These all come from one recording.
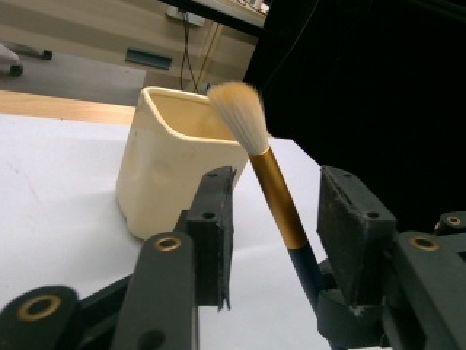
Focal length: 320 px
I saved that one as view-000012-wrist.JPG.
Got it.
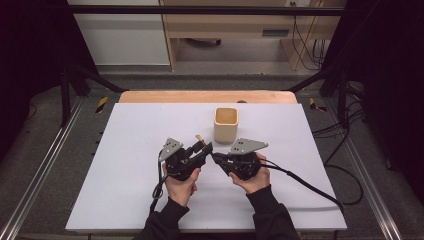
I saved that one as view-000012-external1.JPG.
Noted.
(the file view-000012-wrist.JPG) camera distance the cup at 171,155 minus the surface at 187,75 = -1.335 m
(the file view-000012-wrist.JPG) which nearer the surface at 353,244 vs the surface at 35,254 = the surface at 353,244
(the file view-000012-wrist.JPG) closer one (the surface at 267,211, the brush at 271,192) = the brush at 271,192
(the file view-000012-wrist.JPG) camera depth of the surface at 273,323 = 0.250 m
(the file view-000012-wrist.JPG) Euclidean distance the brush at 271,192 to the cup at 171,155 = 0.139 m
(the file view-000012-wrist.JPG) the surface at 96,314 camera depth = 0.065 m
